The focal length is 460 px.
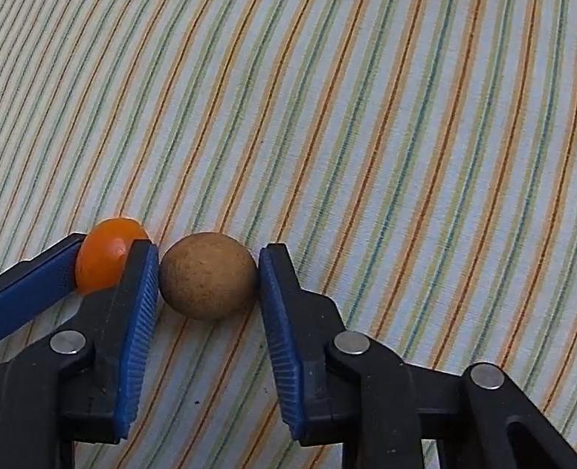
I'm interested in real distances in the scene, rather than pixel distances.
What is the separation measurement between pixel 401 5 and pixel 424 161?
45 mm

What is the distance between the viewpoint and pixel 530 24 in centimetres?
10.5

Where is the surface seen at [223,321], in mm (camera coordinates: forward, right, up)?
(120, -17, -24)

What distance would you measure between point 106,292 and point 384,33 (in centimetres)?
9.7

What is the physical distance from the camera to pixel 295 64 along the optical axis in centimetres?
12.1

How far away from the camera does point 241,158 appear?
0.12 meters

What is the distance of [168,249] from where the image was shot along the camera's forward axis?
0.12 meters

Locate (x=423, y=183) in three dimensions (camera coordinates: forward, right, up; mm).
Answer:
(110, 34, 11)

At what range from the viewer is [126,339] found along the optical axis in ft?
0.27

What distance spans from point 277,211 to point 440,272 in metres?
0.04

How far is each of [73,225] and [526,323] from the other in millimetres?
133

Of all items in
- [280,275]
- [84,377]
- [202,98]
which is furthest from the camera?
[202,98]

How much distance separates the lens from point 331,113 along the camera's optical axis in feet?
0.39

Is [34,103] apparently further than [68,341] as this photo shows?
Yes

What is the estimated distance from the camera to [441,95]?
11.1cm

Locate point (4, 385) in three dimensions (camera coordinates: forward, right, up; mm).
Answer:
(63, -45, -28)

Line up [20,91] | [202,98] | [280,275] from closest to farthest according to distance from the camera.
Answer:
[280,275], [202,98], [20,91]

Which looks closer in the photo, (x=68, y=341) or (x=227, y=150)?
(x=68, y=341)

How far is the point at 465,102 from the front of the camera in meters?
0.11

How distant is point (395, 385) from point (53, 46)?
6.33 inches

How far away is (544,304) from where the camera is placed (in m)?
0.10

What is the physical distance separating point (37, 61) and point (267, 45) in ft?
0.31
